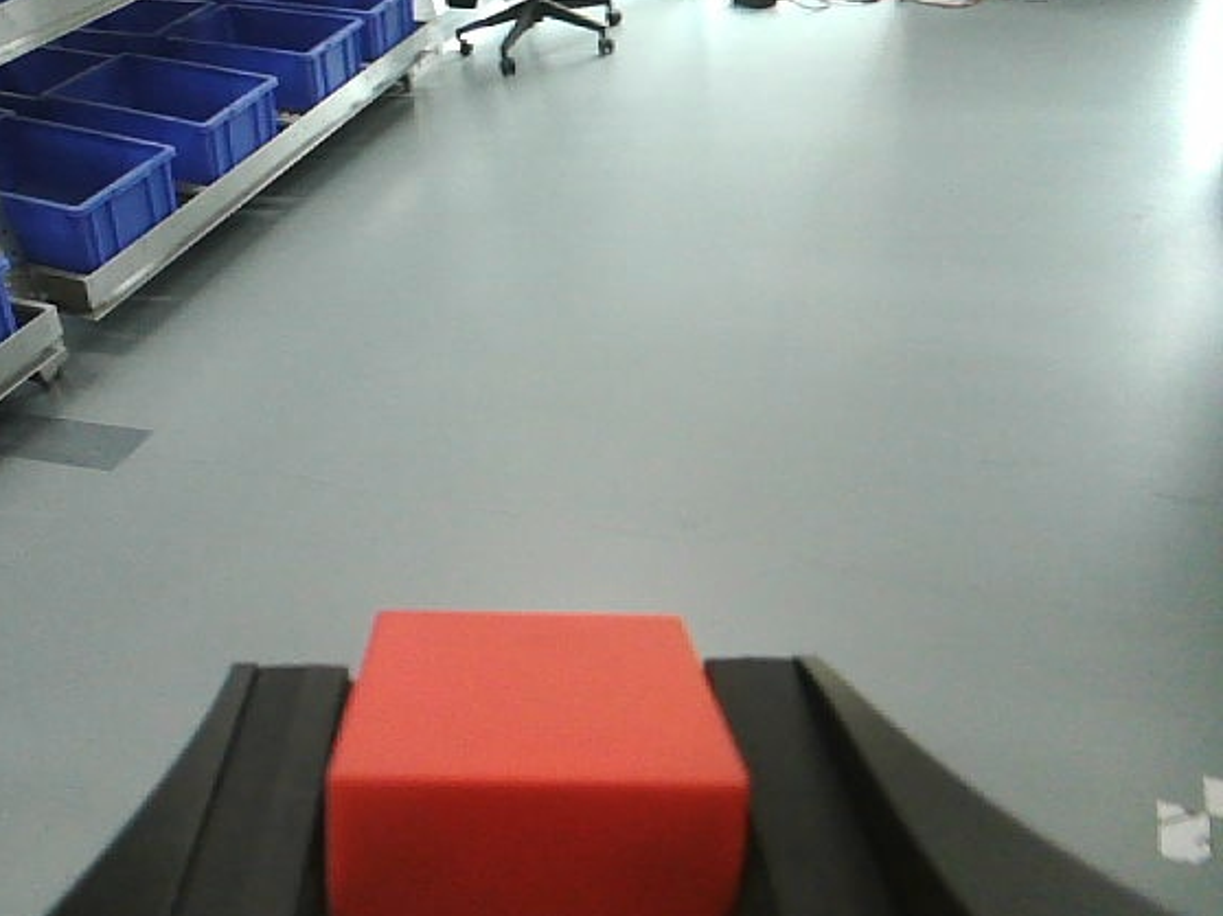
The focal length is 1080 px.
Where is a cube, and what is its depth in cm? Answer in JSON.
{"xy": [538, 787], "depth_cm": 8.9}
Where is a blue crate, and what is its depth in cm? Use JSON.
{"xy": [150, 90], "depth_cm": 288.9}
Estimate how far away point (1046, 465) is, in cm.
164.3
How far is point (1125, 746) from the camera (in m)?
1.232
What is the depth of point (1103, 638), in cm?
136.1
